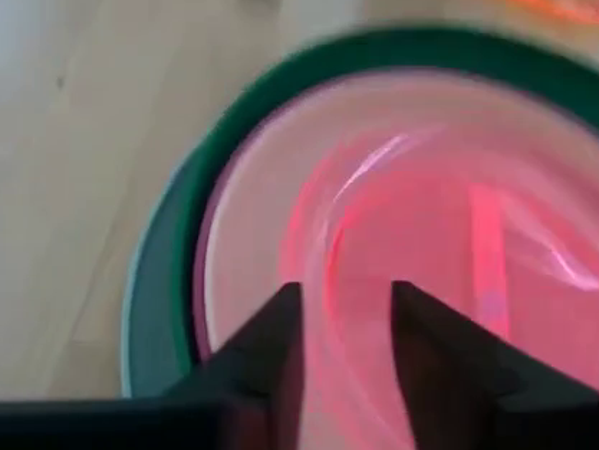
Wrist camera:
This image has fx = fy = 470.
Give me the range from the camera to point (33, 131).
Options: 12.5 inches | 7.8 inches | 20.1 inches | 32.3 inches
7.8 inches
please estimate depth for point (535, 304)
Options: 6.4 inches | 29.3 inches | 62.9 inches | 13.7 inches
6.4 inches
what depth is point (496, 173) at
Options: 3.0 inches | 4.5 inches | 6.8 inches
6.8 inches
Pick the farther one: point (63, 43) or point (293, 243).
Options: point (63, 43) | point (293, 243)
point (63, 43)
